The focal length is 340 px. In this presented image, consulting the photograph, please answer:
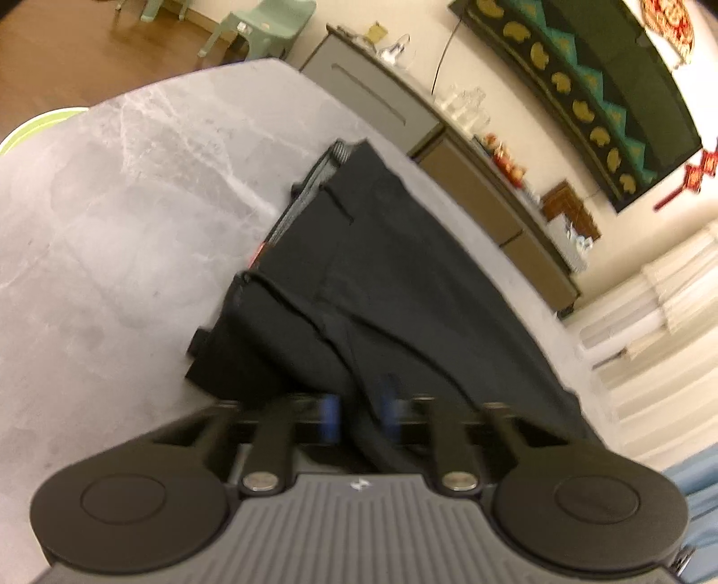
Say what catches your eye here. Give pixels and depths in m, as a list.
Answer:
- low sideboard (471, 179): 1.349 m
- green chair (264, 27): 1.089 m
- grey marble table (112, 216): 0.156 m

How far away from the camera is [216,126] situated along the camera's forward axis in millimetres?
252

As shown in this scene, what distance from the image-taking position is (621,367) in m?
1.76

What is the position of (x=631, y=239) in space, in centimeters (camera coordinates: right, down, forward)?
(174.3, -44.7, 162.4)

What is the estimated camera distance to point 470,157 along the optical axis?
4.300 feet

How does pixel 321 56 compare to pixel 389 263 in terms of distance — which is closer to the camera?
pixel 389 263

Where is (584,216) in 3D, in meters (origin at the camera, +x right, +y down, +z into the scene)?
(1.307, -0.536, 1.610)

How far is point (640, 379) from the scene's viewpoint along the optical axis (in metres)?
1.59

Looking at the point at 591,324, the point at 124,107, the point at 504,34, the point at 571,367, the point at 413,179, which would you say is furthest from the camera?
the point at 591,324

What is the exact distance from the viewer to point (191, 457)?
6.1cm

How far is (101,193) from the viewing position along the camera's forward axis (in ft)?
0.51

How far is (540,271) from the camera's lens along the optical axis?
1.55 m

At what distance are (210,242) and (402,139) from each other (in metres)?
1.35

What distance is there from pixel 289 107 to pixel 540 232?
1.46 meters

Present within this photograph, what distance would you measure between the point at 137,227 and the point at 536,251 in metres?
1.68

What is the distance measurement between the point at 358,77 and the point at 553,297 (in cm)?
146.9

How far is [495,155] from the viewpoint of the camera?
1.39 m

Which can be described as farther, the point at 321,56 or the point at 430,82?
the point at 430,82
